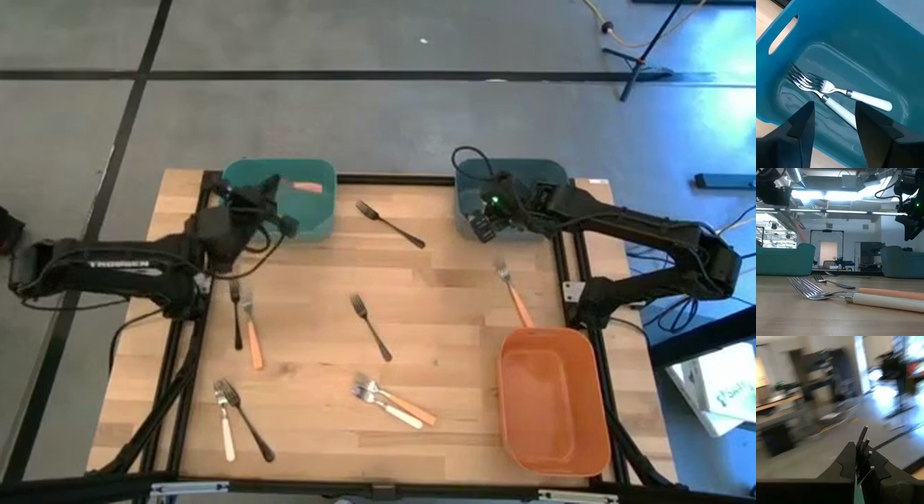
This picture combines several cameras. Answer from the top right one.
Would the tool's pointing direction hit within 3.8 cm of the darker teal bin located at (760, 60)?
1) Yes
2) No
2)

Would the darker teal bin located at (760, 60) remain out ahead of the end effector after it moves 3.5 cm forward?
1) No
2) Yes
2)

